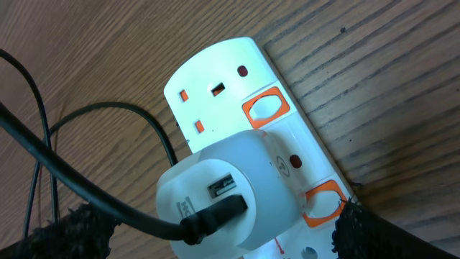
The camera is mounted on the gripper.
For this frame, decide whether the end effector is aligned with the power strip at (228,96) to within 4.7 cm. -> yes
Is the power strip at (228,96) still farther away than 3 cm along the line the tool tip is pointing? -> yes
